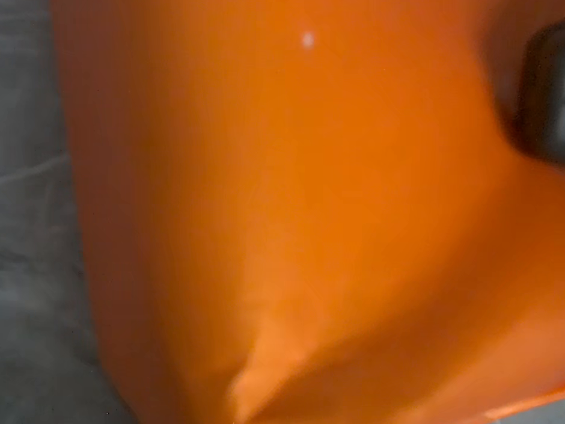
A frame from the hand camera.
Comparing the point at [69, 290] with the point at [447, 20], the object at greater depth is the point at [69, 290].
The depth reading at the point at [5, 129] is 9 centimeters.
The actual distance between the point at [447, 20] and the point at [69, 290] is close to 9 centimeters.
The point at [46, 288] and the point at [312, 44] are 8 centimeters apart.
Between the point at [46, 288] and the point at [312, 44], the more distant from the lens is the point at [46, 288].
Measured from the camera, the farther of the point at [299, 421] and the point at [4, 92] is the point at [4, 92].
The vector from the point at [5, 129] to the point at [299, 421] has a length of 9 centimeters.
